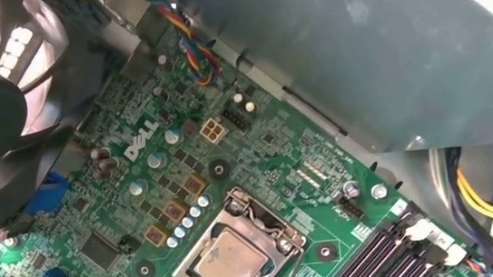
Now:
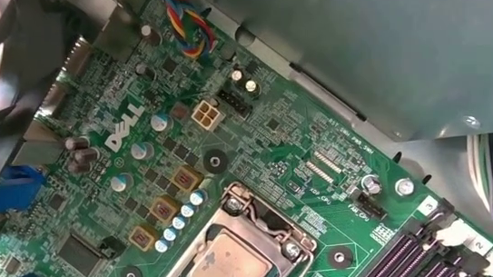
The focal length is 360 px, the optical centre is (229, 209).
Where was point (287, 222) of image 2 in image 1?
[280, 221]
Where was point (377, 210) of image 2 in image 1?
[356, 210]
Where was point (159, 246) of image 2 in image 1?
[170, 242]
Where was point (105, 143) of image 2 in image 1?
[124, 154]
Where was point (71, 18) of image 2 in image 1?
[109, 57]
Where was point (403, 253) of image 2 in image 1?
[378, 248]
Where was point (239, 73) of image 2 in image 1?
[240, 95]
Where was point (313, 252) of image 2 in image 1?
[303, 247]
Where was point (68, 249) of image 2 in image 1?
[90, 246]
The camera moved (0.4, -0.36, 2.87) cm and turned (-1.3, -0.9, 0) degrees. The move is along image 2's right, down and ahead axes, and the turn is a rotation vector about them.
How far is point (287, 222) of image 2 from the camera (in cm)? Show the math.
In image 1: (280, 221)
Lens distortion: small
With the camera's turn undone = (280, 221) rotated by (1.3, 0.9, 0) degrees = (286, 213)
Disparity in y = 213 - 222 = -9 px, too small to triangulate
Estimated depth ≈ 16.9 cm
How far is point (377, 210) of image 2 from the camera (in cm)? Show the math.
In image 1: (356, 210)
Lens distortion: small
With the camera's turn undone = (356, 210) rotated by (1.3, 0.9, 0) degrees = (362, 202)
Disparity in x = 362 - 377 = -15 px
Pixels from centre = 362 - 229 = 133 px
Depth = (focal length * move right - pixels from centre * move ahead) / disparity = (360 * 0.4 - 133 * 2.87) / (-15) = (144 - 381.71) / (-15) = -237.71 / (-15) = 15.8 cm
